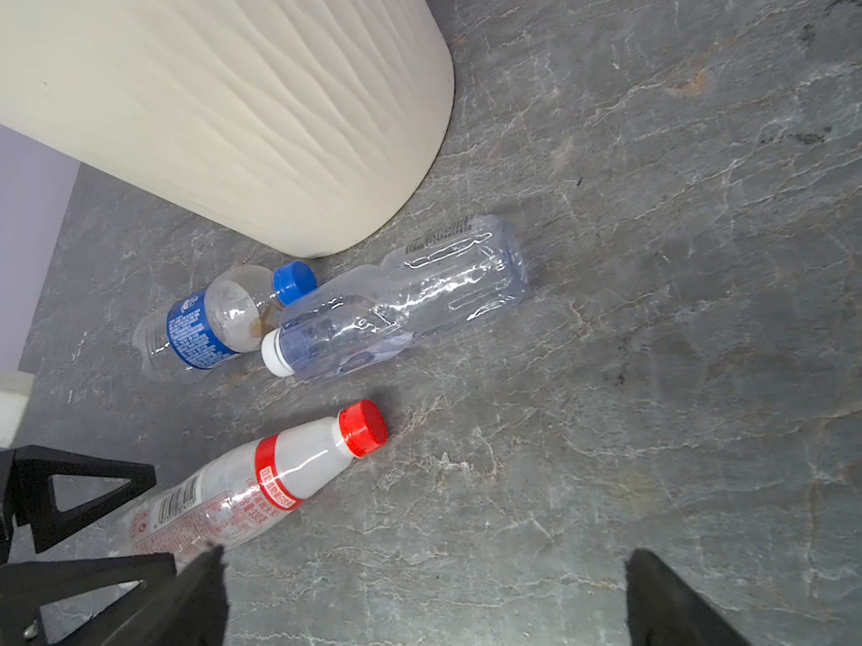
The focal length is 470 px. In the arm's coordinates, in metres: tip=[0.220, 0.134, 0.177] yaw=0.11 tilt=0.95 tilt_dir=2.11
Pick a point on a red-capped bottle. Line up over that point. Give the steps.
Red-capped bottle: at (248, 487)
Where the gripper would land: (591, 531)
Error right in the image ≈ -0.192 m
Error up in the image ≈ 0.022 m
Image right, in the arm's axes = (cos(yaw), sin(yaw)) = (cos(0.11), sin(0.11)) = (0.994, 0.110)
Image up, in the arm's axes = (-sin(yaw), cos(yaw)) = (-0.110, 0.994)
Move = error right * image right + error up * image up = -0.192 * (0.994, 0.110) + 0.022 * (-0.110, 0.994) = (-0.193, 0.001) m
Goal = tip + move = (0.220, 0.134) + (-0.193, 0.001) = (0.027, 0.135) m
Distance to move = sqrt((-0.193)^2 + 0.001^2) = 0.193 m
Lined up to begin with (within 0.02 m)? 0.193 >= 0.02, so no
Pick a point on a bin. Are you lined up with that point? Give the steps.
Bin: at (184, 57)
Where the gripper would land: (591, 531)
Error right in the image ≈ -0.114 m
Error up in the image ≈ 0.187 m
Image right, in the arm's axes = (cos(yaw), sin(yaw)) = (cos(0.11), sin(0.11)) = (0.994, 0.110)
Image up, in the arm's axes = (-sin(yaw), cos(yaw)) = (-0.110, 0.994)
Move = error right * image right + error up * image up = -0.114 * (0.994, 0.110) + 0.187 * (-0.110, 0.994) = (-0.134, 0.173) m
Goal = tip + move = (0.220, 0.134) + (-0.134, 0.173) = (0.086, 0.307) m
Distance to move = sqrt((-0.134)^2 + 0.173^2) = 0.219 m
Lined up (within 0.02 m)? 0.219 >= 0.02, so no
